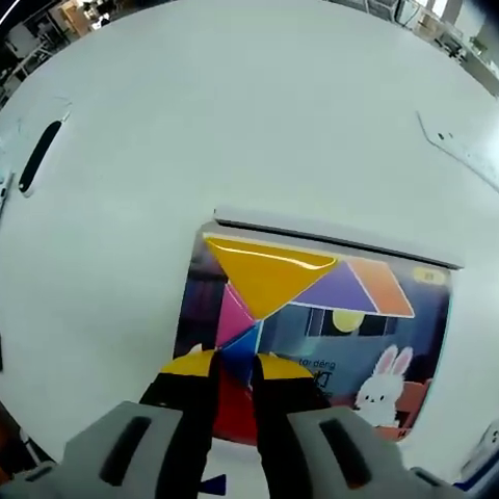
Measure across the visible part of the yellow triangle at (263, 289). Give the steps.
Real size ≈ 4.5 cm
Edges: (259, 319), (271, 247)
Size in pixels = √((271 − 259)² + (319 − 247)²) = 73 px
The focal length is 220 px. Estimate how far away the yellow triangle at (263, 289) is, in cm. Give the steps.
Distance from the camera = focal length × real size / size in pixels = 220 × 4.5 / 73 = 13.6 cm
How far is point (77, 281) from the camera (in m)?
0.17
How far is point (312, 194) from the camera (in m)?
0.16
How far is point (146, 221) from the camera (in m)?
0.17
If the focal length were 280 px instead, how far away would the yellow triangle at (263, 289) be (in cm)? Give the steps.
Distance from the camera = focal length × real size / size in pixels = 280 × 4.5 / 73 = 17.3 cm
